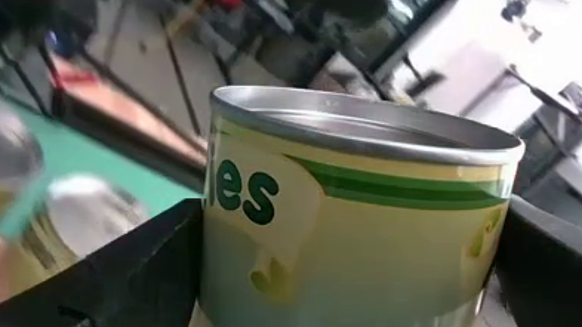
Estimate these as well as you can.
For the spot at (470, 24) and the spot at (445, 125), which is farther from the camera?
the spot at (470, 24)
Which is the more distant of the spot at (397, 231) and the spot at (442, 18)?
the spot at (442, 18)
How far off is the spot at (348, 250) from whoever took this picture?
7.9 centimetres
Depth difference? the spot at (557, 102) vs. the spot at (433, 298).
409.2 centimetres
